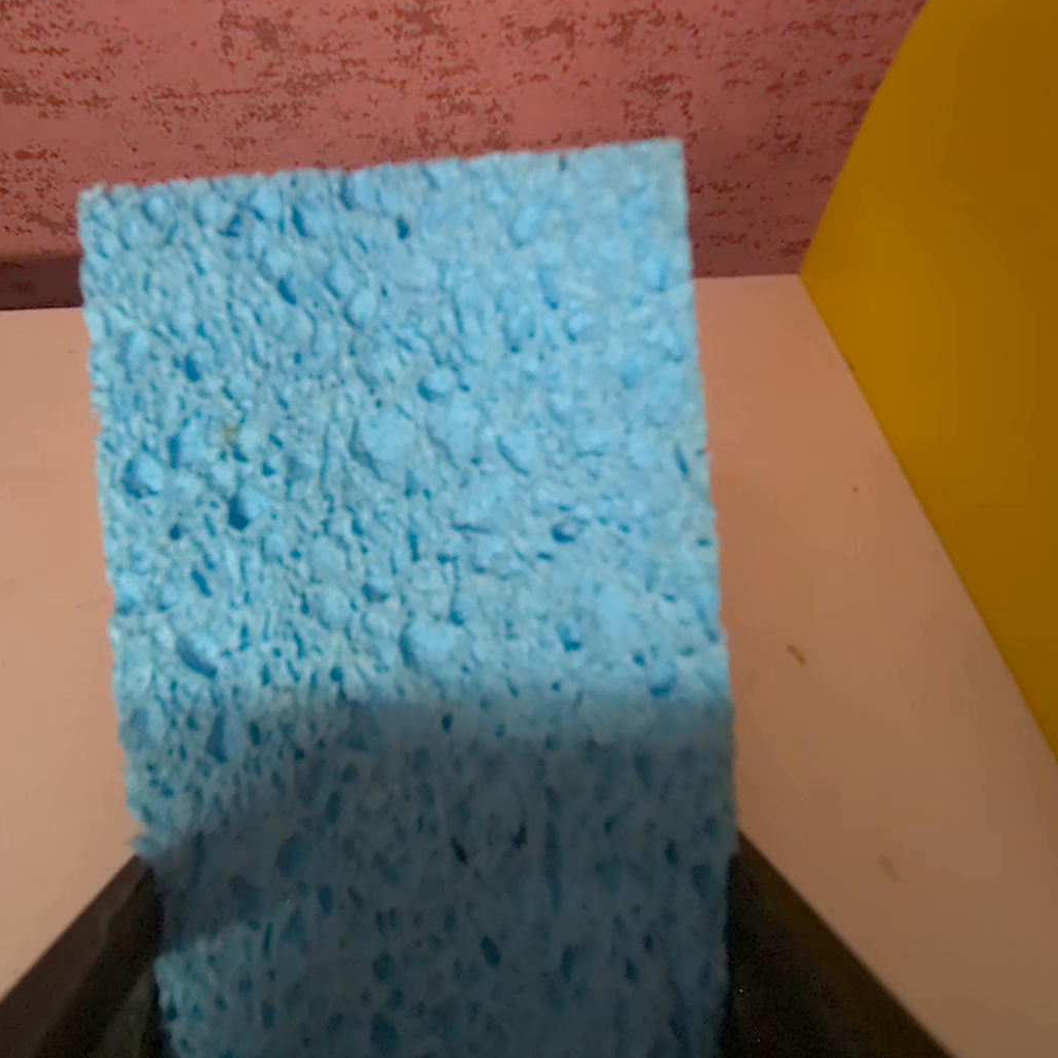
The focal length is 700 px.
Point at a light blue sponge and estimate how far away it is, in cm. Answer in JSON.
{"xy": [420, 655], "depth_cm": 8.2}
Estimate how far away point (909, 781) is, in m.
0.118
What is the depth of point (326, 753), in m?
0.082
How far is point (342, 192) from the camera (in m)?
0.083
